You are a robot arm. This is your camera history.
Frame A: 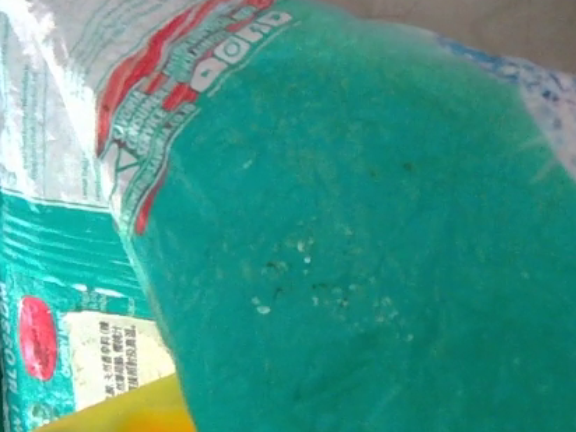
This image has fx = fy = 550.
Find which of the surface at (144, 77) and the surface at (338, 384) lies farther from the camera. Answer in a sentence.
Of the surface at (144, 77) and the surface at (338, 384), the more remote from the camera is the surface at (144, 77).
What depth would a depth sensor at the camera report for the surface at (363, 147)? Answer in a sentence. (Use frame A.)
Seen from the camera, the surface at (363, 147) lies at a depth of 6.3 cm.
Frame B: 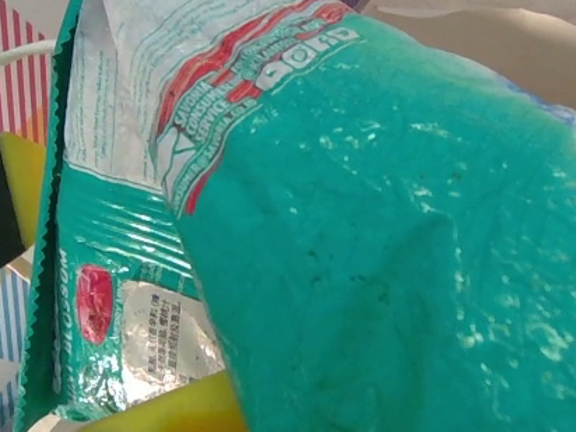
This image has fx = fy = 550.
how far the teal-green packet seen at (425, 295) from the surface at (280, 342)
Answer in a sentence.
The teal-green packet seen at (425, 295) and the surface at (280, 342) sit about 1.8 cm from each other.
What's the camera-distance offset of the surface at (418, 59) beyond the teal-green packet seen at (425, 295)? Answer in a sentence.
The camera's distance to the surface at (418, 59) is greater than its distance to the teal-green packet seen at (425, 295) by 2.0 cm.
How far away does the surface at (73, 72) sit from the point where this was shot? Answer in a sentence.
The surface at (73, 72) appears at a camera distance of 10.9 cm.
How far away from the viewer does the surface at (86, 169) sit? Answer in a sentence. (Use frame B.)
Looking through the camera, the surface at (86, 169) is about 11.1 cm away.
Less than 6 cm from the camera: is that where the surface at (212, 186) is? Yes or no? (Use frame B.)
No.
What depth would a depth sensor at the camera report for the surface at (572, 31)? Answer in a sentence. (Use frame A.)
Along the camera's viewing axis, the surface at (572, 31) is 8.5 cm out.
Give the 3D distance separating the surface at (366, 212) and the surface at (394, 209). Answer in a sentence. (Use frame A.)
The straight-line distance between the surface at (366, 212) and the surface at (394, 209) is 0.3 cm.
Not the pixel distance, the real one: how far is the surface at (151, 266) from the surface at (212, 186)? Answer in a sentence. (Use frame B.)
Measured in 3D, the distance from the surface at (151, 266) to the surface at (212, 186) is 3.7 cm.
